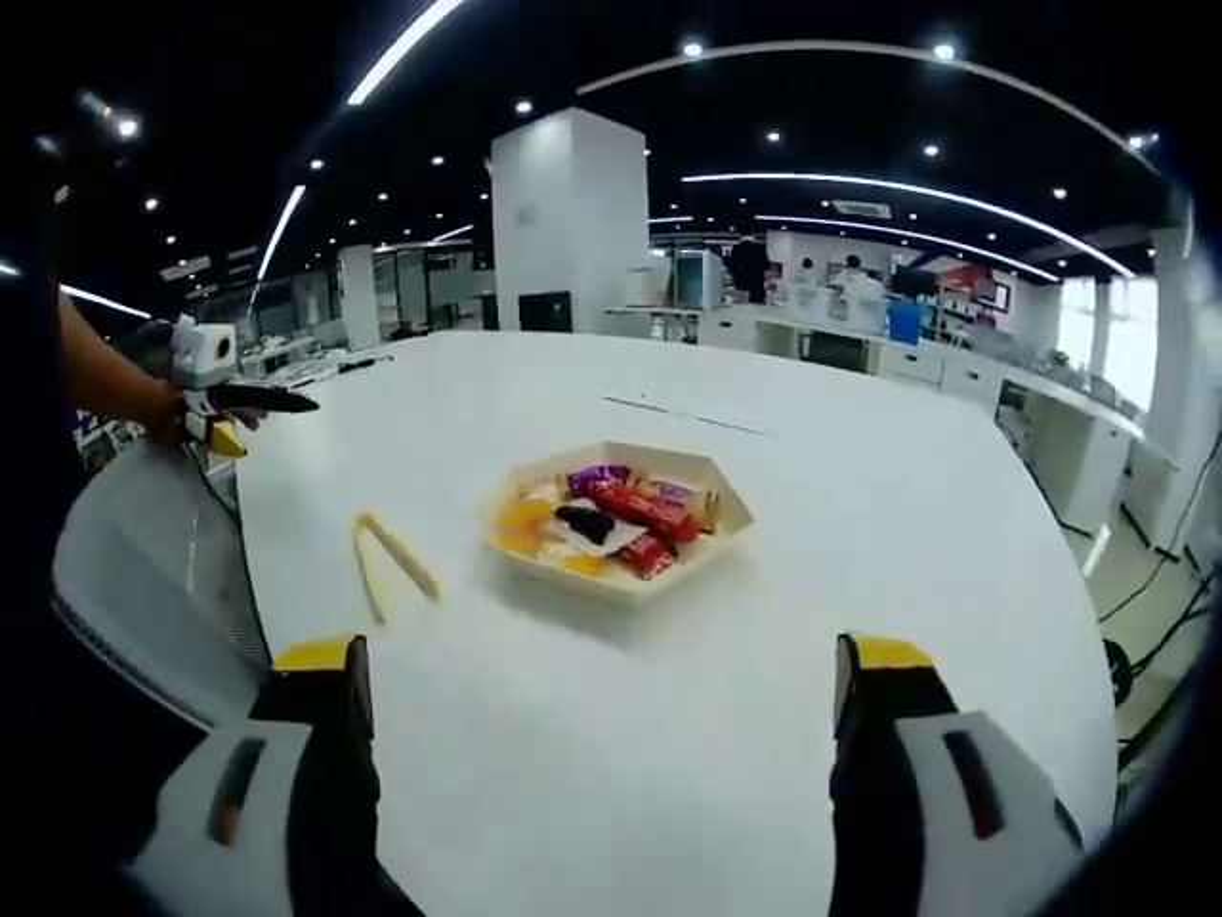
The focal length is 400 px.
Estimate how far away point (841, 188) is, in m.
3.930
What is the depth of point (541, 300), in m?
2.903
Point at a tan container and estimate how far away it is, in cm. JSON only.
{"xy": [621, 587], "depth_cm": 22.7}
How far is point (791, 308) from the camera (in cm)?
212.0
